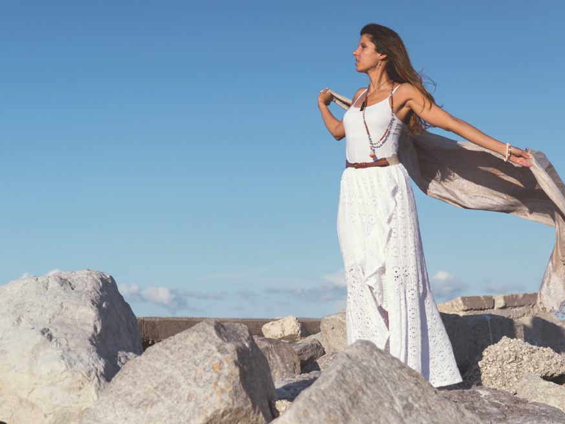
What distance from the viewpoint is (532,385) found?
565 cm

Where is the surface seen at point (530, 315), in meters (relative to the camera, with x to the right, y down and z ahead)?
(3.21, 1.34, 9.91)

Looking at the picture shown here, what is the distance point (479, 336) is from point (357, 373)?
13.5ft

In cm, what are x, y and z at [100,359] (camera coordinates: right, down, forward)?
(-111, 90, 465)

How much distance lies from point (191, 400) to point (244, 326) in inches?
24.9

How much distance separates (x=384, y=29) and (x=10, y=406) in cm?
359

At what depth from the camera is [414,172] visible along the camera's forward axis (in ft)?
21.1

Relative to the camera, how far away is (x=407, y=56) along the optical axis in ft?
18.2

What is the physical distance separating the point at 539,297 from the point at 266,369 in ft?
10.6

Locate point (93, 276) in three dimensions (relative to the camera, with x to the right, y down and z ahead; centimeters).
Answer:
(-132, 45, 533)

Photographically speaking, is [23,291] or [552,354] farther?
[552,354]

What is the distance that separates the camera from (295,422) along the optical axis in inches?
130

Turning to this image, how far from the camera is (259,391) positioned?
3893mm

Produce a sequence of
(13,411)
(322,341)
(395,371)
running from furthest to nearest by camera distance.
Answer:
(322,341)
(13,411)
(395,371)

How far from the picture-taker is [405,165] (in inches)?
248

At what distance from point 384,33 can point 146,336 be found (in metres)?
4.15

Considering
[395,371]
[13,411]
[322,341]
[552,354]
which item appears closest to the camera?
[395,371]

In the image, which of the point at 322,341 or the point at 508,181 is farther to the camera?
the point at 322,341

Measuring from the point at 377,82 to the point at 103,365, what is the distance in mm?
2759

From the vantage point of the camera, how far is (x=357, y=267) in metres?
5.35

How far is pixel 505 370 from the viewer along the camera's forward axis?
6.12 meters

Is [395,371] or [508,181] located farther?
[508,181]

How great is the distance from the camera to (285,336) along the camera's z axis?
29.6ft
